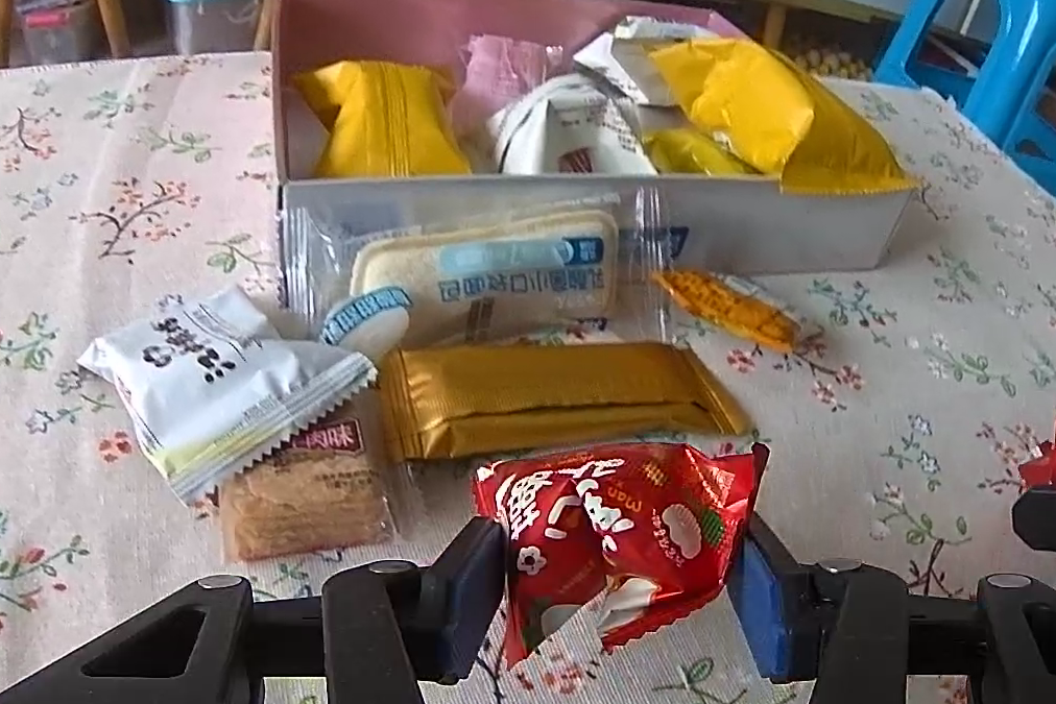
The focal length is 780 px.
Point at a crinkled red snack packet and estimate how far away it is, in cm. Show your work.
Location: (645, 526)
Endpoints: (615, 444), (647, 632)
Apparent size = √((647 − 615)² + (632 − 444)²) = 191 px
Actual size ≈ 3.5 cm
Depth = focal length × actual size ÷ apparent size = 780 × 3.5 ÷ 191 = 14.3 cm
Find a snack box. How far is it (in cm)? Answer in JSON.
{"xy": [743, 224], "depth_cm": 28.9}
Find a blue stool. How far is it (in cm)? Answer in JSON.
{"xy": [1050, 7], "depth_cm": 93.5}
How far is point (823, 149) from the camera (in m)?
0.286
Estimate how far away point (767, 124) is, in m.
0.293
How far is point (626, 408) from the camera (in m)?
0.227
